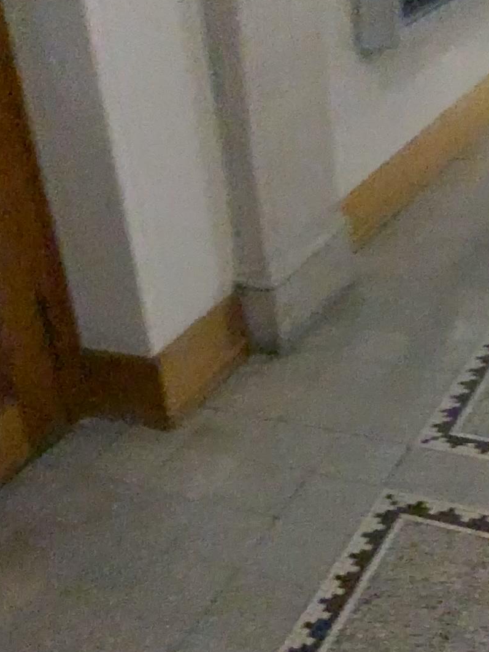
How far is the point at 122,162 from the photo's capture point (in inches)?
101

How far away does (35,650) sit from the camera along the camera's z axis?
209cm

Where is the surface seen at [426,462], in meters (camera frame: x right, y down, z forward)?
(0.48, 0.36, 2.53)

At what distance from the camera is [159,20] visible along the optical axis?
2.69m

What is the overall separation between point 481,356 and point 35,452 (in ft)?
4.48

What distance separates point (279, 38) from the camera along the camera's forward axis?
10.3ft

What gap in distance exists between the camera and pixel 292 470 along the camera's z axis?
2.57 metres

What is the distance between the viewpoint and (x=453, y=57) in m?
4.97

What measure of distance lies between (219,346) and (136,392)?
1.23 feet

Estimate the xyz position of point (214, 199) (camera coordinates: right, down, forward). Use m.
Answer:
(-0.09, -0.39, 3.00)

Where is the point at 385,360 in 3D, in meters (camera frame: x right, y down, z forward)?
(0.44, 0.11, 3.04)

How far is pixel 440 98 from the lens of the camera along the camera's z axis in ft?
15.9

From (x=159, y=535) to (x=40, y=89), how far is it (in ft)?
3.80

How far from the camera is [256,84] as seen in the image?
2949 millimetres

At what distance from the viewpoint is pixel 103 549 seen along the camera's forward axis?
2371 millimetres
